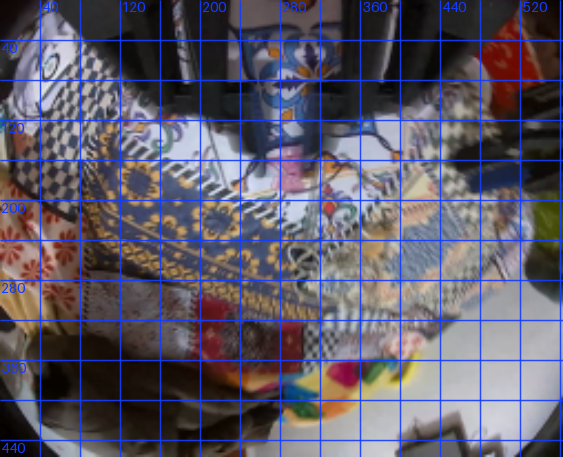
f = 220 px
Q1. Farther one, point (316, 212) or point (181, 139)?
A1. point (316, 212)

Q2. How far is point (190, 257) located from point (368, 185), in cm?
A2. 16.7 cm

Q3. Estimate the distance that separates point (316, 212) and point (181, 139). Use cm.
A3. 11.7 cm

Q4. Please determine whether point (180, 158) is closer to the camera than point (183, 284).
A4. yes

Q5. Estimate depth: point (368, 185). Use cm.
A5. 16.8 cm

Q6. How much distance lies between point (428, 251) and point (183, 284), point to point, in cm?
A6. 29.4 cm

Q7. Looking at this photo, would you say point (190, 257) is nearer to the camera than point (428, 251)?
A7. yes

